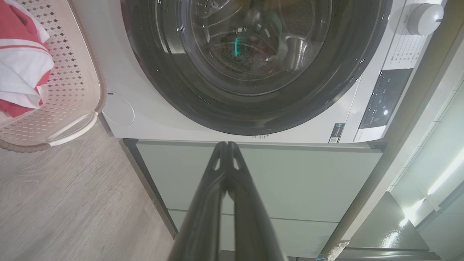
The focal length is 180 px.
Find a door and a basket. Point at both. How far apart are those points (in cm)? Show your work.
Door: at (326, 102), depth ≈ 40.2 cm
Basket: at (77, 87), depth ≈ 40.7 cm
Difference in the image plane ≈ 58.0 cm
Depth difference = 40.7 - 40.2 = 0.5 cm
Total distance = √(difference in the image plane² + depth difference²) = √(58.0² + 0.5²) = 58.0 cm
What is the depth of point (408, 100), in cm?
45.0
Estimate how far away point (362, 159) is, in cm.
55.5
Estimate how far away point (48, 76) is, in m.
0.384
